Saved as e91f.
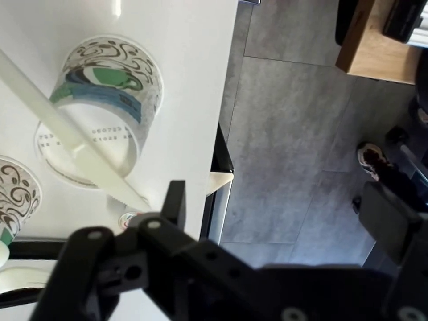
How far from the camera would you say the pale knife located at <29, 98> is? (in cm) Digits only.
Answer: 17.2
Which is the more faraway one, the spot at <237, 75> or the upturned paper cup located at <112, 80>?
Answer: spot at <237, 75>
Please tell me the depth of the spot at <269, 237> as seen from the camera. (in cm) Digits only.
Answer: 176.7
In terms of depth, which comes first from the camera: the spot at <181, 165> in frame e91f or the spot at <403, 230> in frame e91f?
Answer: spot at <403, 230> in frame e91f
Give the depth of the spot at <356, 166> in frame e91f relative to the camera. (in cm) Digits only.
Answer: 157.7
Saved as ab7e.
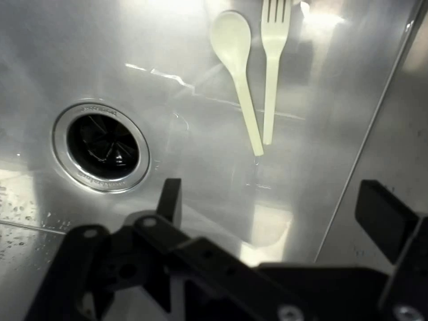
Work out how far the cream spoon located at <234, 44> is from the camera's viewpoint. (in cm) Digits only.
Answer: 30.9
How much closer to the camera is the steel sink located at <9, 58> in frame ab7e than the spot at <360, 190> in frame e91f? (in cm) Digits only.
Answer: 132.5
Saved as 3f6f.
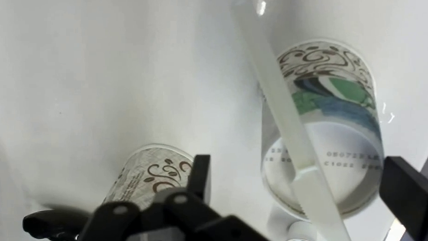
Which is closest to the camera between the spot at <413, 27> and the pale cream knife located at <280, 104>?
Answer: pale cream knife located at <280, 104>
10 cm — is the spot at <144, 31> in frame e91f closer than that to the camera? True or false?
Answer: false
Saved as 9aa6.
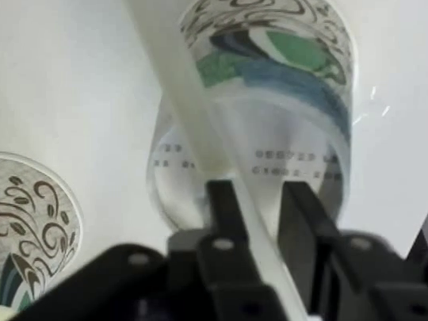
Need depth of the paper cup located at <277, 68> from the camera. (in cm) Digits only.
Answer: 18.4
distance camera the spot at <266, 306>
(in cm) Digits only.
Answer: 10.0
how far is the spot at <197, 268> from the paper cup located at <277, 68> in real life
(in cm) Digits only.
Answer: 8.4
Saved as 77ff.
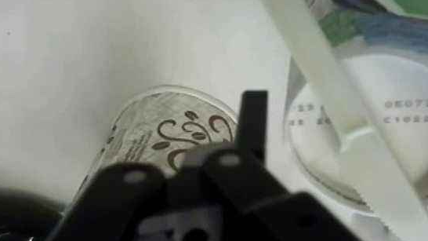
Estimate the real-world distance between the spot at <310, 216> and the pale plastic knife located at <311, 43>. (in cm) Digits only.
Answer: 7.6
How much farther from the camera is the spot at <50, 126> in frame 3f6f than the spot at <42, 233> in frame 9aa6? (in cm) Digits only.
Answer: 5.2
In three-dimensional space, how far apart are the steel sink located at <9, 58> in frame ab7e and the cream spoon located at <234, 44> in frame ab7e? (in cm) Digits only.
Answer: 23.5
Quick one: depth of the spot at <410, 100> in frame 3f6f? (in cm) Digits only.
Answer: 25.4
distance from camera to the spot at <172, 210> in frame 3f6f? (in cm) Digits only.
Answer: 11.0
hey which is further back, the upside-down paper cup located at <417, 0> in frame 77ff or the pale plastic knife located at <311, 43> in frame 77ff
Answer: upside-down paper cup
